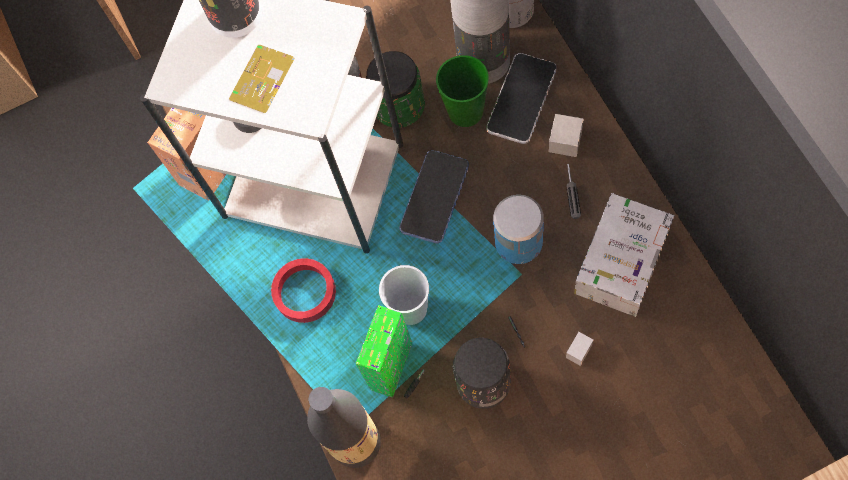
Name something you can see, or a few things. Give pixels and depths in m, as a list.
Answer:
- screwdriver (573, 197): 1.741 m
- phone (521, 98): 1.816 m

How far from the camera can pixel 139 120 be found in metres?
2.600

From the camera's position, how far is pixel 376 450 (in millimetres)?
1623

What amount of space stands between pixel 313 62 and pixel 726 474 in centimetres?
82.1

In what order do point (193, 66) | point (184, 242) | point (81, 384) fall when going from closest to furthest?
point (193, 66)
point (184, 242)
point (81, 384)

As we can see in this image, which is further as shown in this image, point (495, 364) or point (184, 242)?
point (184, 242)

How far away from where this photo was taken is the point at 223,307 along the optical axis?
242.1cm

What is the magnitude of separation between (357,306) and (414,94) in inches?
13.54

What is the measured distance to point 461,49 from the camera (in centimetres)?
176.4

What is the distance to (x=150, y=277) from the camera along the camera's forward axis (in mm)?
2460

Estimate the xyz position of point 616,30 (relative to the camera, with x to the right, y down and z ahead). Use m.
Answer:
(0.292, -0.318, 1.687)

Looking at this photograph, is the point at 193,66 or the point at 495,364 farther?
the point at 495,364

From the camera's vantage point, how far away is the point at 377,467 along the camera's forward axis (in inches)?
64.38

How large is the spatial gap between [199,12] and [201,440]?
114.0cm

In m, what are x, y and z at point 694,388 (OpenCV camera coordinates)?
(0.398, 0.219, 1.636)

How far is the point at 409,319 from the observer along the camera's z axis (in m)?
1.660

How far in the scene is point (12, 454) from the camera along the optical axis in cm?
234.6

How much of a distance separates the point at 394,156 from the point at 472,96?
0.544 ft
